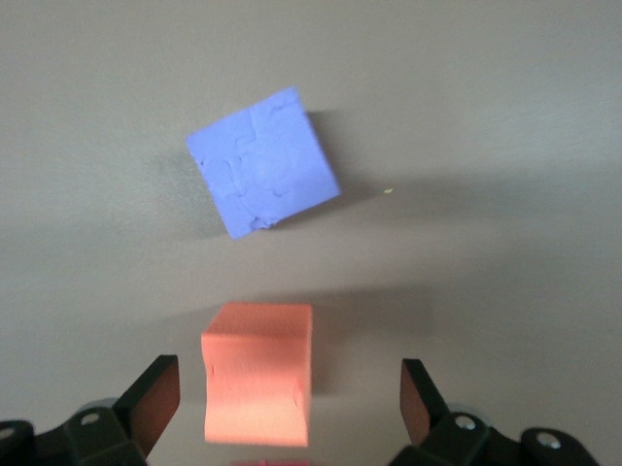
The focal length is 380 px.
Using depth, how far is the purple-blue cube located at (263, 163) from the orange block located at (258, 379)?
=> 112 millimeters
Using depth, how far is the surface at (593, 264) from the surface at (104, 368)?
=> 349 millimeters
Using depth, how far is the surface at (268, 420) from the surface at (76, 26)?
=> 266 millimeters
